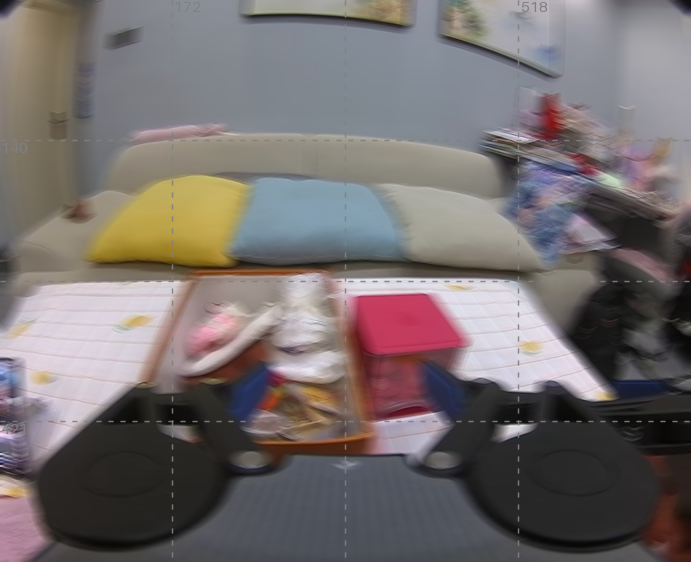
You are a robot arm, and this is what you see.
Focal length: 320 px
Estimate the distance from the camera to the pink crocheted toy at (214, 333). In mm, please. 408 mm
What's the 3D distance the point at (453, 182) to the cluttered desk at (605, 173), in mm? 830 mm
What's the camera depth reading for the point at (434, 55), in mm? 1271 mm
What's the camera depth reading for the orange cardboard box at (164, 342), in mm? 320 mm
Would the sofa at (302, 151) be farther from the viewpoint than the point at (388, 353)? yes
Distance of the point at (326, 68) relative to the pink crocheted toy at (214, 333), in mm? 1391 mm
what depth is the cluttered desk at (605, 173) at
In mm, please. 1142 mm
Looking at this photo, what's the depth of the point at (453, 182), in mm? 1414 mm
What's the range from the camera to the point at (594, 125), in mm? 1323 mm
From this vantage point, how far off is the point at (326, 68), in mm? 1262 mm
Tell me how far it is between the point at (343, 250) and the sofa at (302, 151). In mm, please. 760 mm
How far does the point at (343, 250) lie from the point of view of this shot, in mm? 745 mm
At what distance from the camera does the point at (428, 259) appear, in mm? 757 mm
